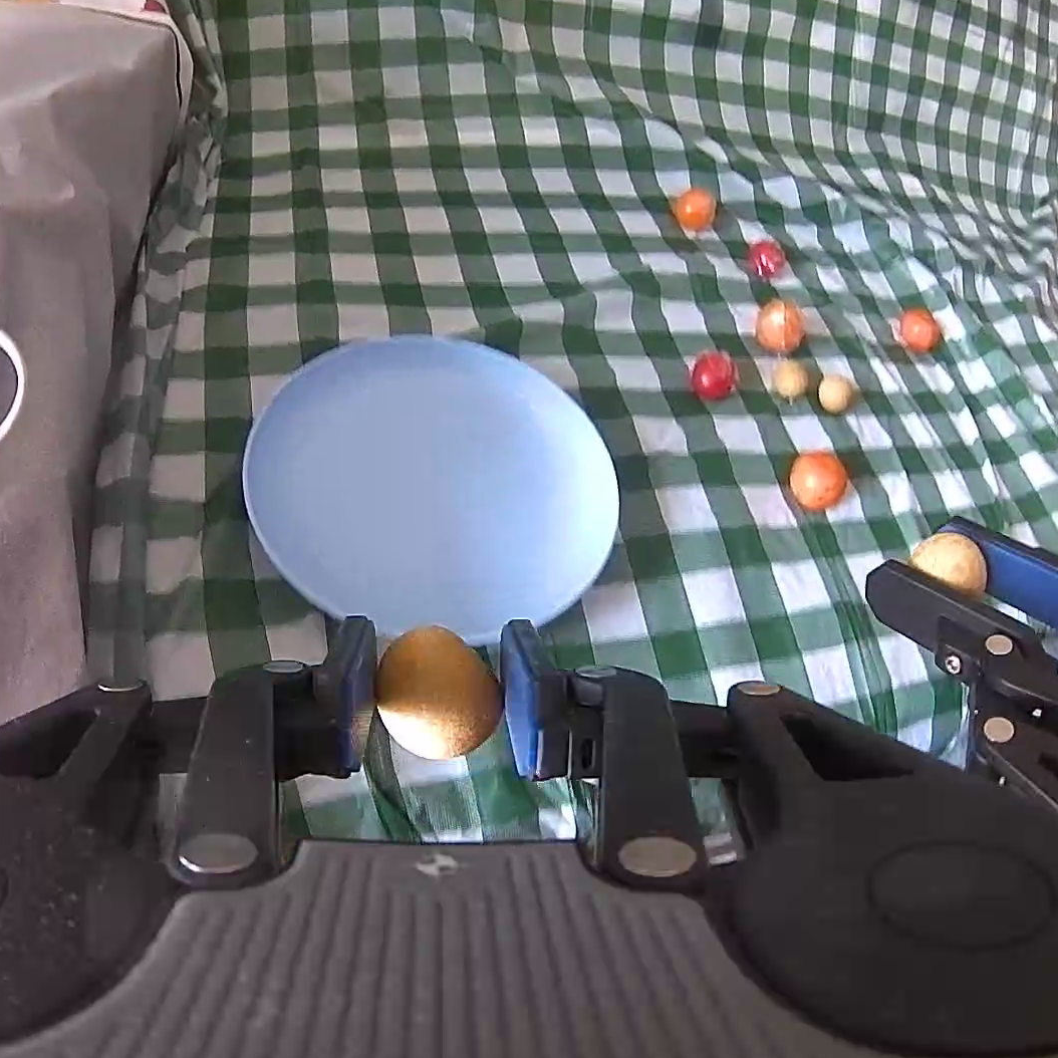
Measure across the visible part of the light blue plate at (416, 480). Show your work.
Real size ≈ 19.8 cm
Edges: (243, 468), (617, 509)
Apparent size = √((617 - 243)² + (509 - 468)²) = 376 px
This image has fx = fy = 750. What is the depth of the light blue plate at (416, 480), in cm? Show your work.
Depth = focal length × real size / apparent size = 750 × 19.8 / 376 = 39.5 cm
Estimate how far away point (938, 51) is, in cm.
66.1
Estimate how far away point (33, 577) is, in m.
0.241
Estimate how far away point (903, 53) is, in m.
0.666
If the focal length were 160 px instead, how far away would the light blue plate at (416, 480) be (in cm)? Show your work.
Depth = focal length × real size / apparent size = 160 × 19.8 / 376 = 8.4 cm
